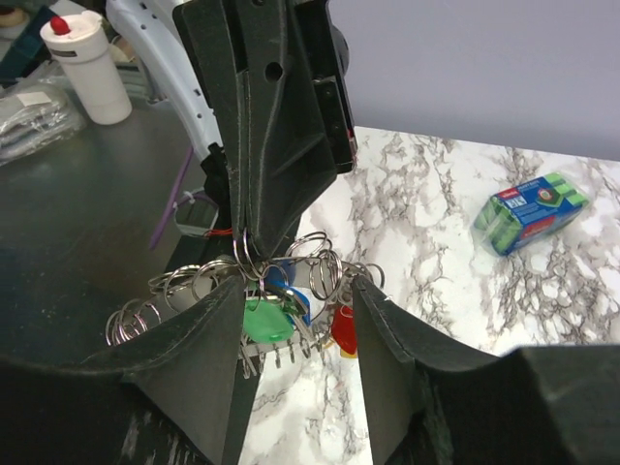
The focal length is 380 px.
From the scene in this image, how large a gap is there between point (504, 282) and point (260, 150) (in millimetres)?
472

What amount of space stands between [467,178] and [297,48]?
21.00 inches

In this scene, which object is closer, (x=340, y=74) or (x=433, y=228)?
(x=340, y=74)

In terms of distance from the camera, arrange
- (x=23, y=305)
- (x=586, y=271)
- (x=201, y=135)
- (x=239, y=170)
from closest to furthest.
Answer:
(x=239, y=170)
(x=201, y=135)
(x=23, y=305)
(x=586, y=271)

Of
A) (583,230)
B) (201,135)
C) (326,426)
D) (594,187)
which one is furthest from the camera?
(594,187)

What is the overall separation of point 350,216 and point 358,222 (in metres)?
0.017

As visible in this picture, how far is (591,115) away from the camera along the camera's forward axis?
65.4 centimetres

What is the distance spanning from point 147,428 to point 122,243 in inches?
21.31

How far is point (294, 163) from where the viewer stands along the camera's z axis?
18.6cm

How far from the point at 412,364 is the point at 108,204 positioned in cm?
62.3

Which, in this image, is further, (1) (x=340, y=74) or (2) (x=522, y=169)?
(2) (x=522, y=169)

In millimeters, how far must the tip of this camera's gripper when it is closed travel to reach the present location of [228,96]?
90

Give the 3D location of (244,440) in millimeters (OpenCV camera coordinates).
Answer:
(-73, 220, 403)

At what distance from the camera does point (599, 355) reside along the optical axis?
0.109ft

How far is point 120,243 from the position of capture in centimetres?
54.4

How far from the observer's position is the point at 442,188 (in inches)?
24.49

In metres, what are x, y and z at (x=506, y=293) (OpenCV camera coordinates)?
(0.262, 0.079, 0.511)

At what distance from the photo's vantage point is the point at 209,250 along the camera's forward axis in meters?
0.540

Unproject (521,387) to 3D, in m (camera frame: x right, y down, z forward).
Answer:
(0.020, 0.015, 0.036)

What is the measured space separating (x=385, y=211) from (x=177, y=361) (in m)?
0.539

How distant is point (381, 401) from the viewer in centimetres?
8.9

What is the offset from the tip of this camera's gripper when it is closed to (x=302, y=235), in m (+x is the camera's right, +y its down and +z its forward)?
(-0.008, -0.018, 0.413)

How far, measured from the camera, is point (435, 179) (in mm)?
634

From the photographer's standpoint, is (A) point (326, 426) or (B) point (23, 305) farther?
(B) point (23, 305)

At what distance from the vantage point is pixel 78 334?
464 mm

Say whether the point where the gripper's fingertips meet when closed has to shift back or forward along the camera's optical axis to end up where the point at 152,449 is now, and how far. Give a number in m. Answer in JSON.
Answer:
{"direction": "back", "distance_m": 0.082}

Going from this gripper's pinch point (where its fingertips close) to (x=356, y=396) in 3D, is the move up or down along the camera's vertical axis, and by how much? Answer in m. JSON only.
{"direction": "down", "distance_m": 0.165}
